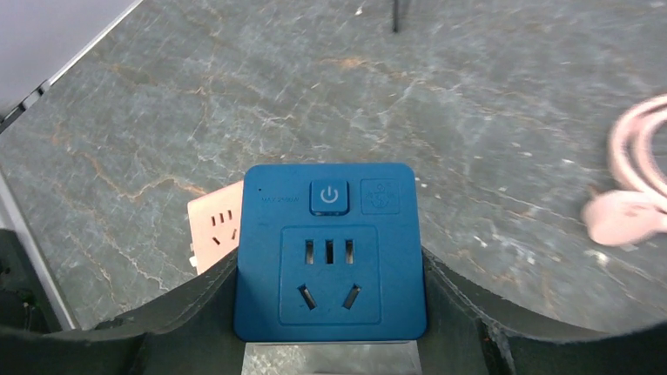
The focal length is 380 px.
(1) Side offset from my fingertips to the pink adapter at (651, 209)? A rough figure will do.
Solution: Right 0.18 m.
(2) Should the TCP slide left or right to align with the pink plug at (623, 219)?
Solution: Right.
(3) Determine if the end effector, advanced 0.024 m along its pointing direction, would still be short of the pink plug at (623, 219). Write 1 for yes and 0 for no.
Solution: 1
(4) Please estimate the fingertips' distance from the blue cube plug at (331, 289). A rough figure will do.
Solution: Roughly 0.04 m.
